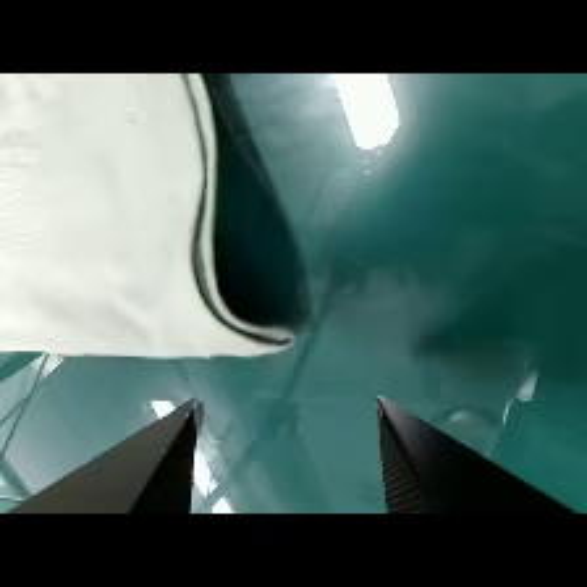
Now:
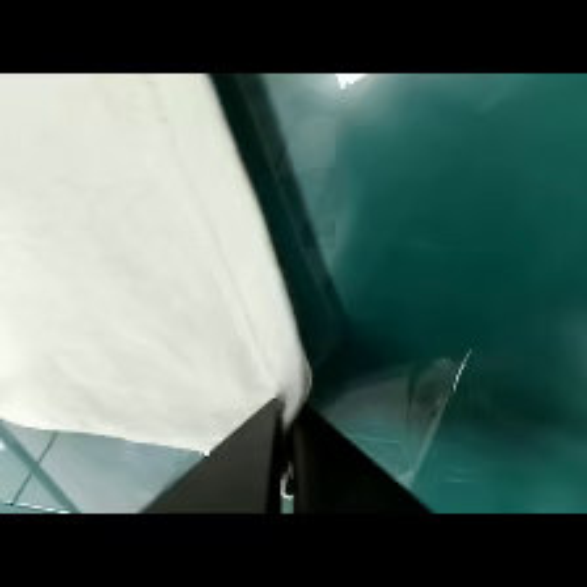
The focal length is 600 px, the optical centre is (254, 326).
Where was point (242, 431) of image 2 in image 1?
on the gripper
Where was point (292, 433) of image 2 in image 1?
on the gripper
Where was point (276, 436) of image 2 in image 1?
on the gripper
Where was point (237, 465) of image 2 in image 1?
on the gripper
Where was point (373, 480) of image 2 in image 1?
on the gripper
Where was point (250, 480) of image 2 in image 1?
on the gripper
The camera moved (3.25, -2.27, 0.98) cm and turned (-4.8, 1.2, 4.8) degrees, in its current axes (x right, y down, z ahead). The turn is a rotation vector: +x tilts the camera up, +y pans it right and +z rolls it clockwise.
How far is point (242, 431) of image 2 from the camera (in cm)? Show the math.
Same point in image 1: it moves with the camera, so can't triangulate
Depth by eye ≈ 14.2 cm
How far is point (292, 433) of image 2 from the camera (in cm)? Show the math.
Same point in image 1: it moves with the camera, so can't triangulate
Depth by eye ≈ 14.7 cm
